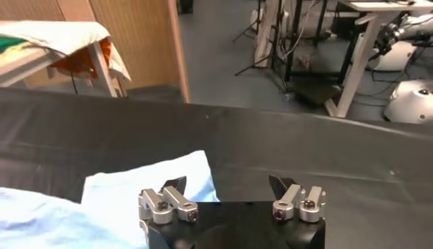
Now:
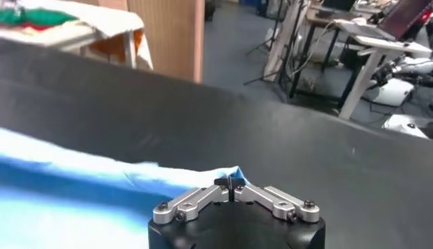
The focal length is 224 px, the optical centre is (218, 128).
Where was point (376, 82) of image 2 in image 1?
[378, 50]
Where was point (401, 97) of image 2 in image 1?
[404, 60]
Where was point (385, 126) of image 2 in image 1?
[394, 96]
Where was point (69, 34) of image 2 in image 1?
[15, 62]
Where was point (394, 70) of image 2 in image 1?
[396, 33]
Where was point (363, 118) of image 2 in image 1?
[368, 91]
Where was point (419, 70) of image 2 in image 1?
[426, 29]
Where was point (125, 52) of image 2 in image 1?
[95, 66]
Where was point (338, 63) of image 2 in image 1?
[331, 34]
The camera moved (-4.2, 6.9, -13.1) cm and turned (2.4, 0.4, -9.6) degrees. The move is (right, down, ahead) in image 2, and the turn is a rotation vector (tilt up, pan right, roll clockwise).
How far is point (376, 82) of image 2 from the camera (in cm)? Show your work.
In image 1: (378, 50)
Lens distortion: small
Corrected for the turn = (378, 50) rotated by (-2.4, -0.4, 9.6) degrees = (384, 88)
Shift in x = 384 - 376 = 8 px, too small to triangulate
Estimated depth ≈ 161.6 cm
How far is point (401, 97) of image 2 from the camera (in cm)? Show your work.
In image 1: (404, 60)
Lens distortion: small
Corrected for the turn = (404, 60) rotated by (-2.4, -0.4, 9.6) degrees = (408, 102)
Shift in x = 408 - 401 = 7 px, too small to triangulate
Estimated depth ≈ 231.5 cm
